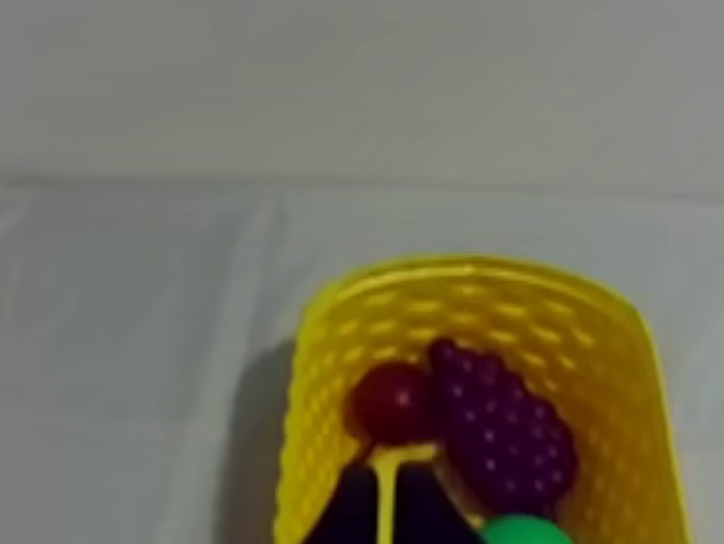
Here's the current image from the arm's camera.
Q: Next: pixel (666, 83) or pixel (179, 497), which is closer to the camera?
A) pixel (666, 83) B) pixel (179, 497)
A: B
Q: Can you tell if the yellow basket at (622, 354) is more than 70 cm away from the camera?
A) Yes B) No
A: B
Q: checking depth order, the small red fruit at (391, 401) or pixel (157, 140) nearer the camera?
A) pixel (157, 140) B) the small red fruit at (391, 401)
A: B
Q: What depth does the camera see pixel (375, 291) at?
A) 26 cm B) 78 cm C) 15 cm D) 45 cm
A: D
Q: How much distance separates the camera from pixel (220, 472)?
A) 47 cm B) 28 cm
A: A
